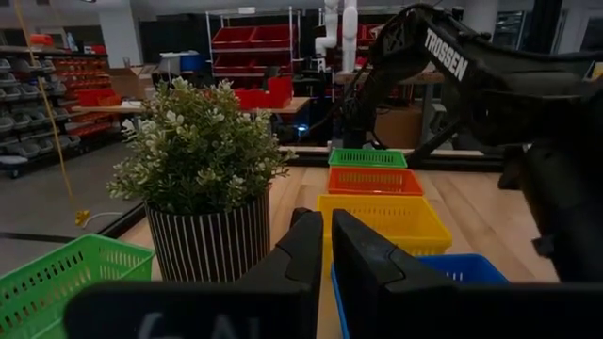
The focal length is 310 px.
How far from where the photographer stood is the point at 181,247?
30.2 cm

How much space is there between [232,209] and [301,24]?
3230 millimetres

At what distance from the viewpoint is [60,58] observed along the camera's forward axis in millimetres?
2884

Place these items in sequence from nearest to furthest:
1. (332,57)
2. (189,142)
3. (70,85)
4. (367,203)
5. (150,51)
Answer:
(189,142), (367,203), (332,57), (70,85), (150,51)

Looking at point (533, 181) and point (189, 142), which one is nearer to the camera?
point (533, 181)

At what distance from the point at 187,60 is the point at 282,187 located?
93.43 inches

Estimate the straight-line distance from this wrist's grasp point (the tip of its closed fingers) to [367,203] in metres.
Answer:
0.345

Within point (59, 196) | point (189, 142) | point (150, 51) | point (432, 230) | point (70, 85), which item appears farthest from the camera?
point (150, 51)

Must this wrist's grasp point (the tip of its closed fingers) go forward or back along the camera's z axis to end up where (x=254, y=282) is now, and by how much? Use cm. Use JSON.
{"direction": "back", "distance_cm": 5.2}

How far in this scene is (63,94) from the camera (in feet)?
9.537

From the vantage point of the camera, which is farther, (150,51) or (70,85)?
(150,51)

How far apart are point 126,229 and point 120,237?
25 millimetres

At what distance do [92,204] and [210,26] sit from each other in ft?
7.061

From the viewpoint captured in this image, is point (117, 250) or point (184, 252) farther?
point (117, 250)

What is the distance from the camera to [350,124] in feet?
2.223

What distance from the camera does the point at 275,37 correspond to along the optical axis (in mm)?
2946

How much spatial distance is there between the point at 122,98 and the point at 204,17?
1.535 metres

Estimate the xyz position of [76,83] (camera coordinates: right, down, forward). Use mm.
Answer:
(-2236, -878, 2972)

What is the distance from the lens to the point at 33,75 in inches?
114.11

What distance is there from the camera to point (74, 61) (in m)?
2.957

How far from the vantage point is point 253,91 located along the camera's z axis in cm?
182.8

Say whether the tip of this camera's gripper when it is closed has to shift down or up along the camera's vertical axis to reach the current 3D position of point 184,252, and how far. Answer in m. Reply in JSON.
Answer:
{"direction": "down", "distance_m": 0.062}

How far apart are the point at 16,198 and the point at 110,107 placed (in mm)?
1219

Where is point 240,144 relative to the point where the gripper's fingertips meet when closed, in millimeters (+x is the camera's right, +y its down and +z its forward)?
(-68, -45, 173)

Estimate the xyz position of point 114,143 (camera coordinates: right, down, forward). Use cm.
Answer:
(-233.8, -35.6, 373.8)

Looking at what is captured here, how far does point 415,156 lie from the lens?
733 millimetres

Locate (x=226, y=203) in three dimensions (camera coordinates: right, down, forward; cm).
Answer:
(-7.1, 2.9, 28.0)
